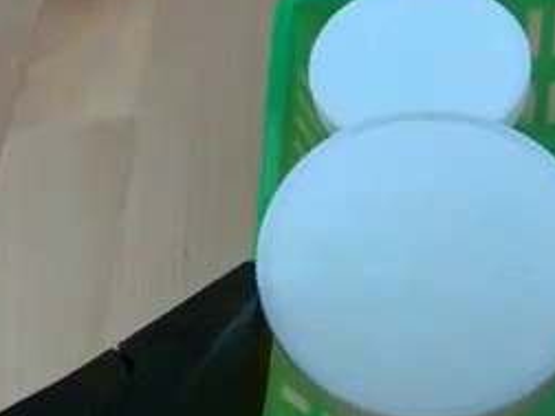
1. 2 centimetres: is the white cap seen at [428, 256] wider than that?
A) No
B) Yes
B
